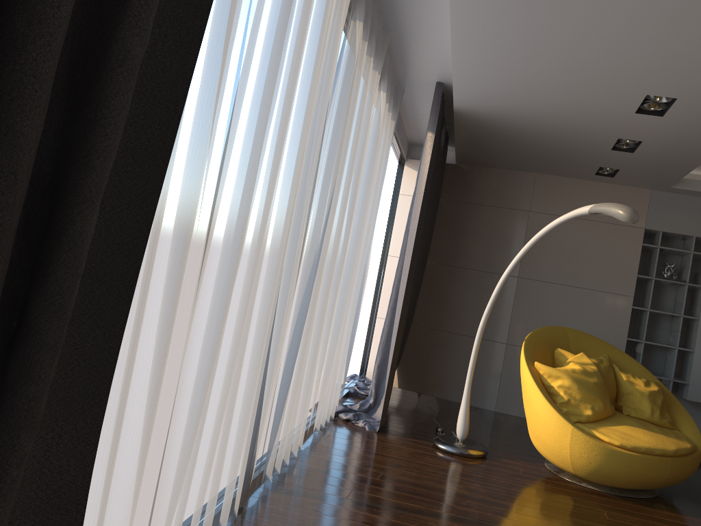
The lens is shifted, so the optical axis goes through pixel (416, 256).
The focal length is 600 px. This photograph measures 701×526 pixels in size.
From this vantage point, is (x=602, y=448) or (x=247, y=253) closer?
(x=247, y=253)

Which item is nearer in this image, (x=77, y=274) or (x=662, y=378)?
(x=77, y=274)

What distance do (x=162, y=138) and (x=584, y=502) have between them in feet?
11.2

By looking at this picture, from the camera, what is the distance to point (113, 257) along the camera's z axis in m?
1.05

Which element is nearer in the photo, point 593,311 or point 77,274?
point 77,274

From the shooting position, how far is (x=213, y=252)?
1.89 meters

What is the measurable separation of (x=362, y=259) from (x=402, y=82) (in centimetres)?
146

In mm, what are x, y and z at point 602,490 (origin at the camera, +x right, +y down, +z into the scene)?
(1216, 1535, 3956)

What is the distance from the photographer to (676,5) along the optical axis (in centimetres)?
261

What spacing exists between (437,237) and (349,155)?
311 centimetres

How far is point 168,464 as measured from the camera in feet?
5.95

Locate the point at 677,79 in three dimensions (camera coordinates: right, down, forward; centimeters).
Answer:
(145, -99, 335)

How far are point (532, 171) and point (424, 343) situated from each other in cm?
214

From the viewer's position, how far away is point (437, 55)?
163 inches

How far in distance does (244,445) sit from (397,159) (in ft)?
14.0

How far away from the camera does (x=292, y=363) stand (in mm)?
2955

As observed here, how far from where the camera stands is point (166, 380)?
66.2 inches

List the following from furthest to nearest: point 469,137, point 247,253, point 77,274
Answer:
point 469,137 > point 247,253 > point 77,274

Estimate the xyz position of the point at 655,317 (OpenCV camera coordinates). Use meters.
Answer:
(2.51, 0.63, 6.32)

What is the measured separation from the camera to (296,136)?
7.92ft

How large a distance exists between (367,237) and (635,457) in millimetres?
2387

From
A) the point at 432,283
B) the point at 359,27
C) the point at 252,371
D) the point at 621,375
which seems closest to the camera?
the point at 252,371

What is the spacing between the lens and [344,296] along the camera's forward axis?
160 inches
